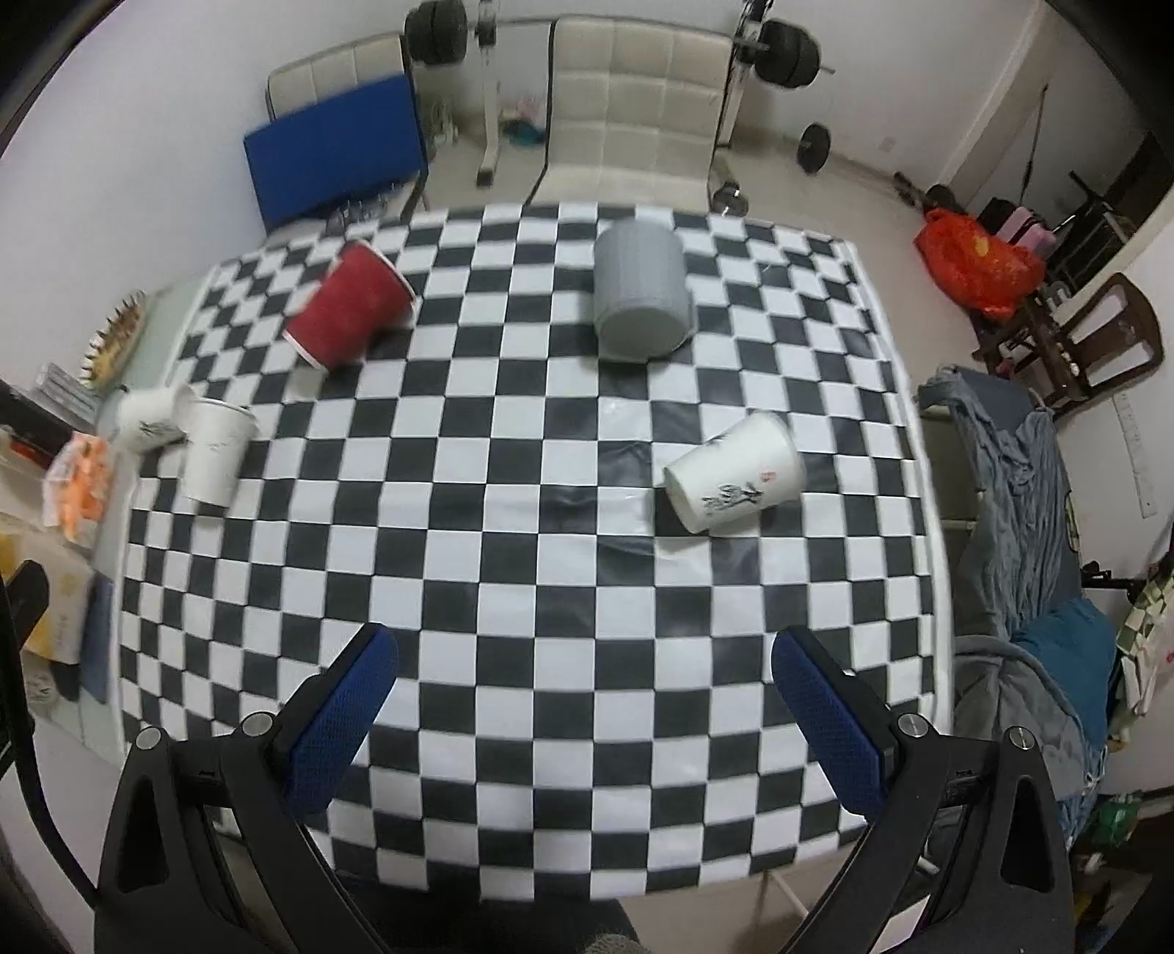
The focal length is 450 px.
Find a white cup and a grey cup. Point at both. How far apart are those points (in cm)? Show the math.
White cup: at (734, 470), depth ≈ 30.7 cm
Grey cup: at (643, 294), depth ≈ 32.8 cm
Difference in the image plane ≈ 15.2 cm
Depth difference = 32.8 - 30.7 = 2.1 cm
Total distance = √(difference in the image plane² + depth difference²) = √(15.2² + 2.1²) = 15.3 cm
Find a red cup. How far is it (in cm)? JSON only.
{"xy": [353, 312], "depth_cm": 34.4}
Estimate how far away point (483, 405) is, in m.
0.381
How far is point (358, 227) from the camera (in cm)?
45.0
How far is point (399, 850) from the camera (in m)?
0.268
